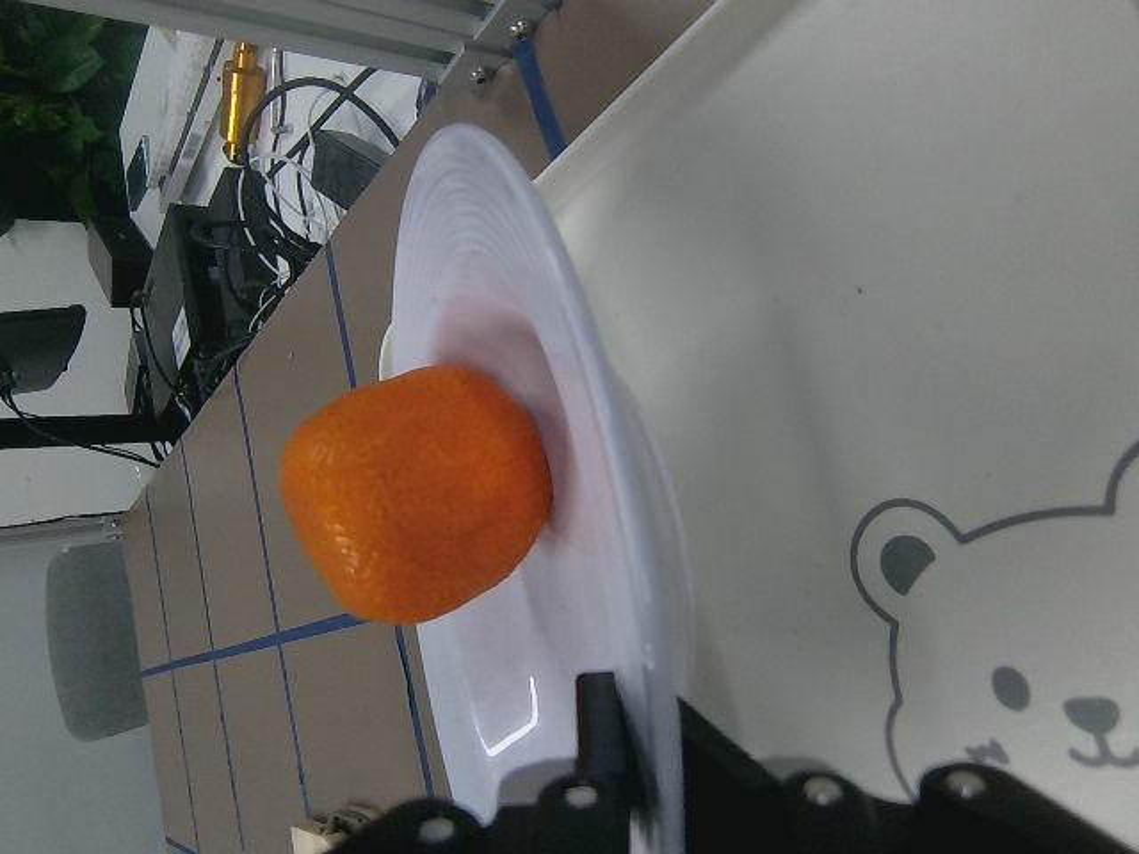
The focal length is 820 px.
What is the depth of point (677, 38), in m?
0.27
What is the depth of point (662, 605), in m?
0.13
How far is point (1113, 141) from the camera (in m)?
0.17
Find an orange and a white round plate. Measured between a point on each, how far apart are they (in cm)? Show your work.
Orange: at (417, 490), depth ≈ 20.5 cm
White round plate: at (488, 292), depth ≈ 21.7 cm
Gap in the image plane ≈ 5.4 cm
Depth gap = 21.7 - 20.5 = 1.2 cm
Total distance = sqrt(gap in the image plane^2 + depth gap^2) = sqrt(5.4^2 + 1.2^2) = 5.5 cm
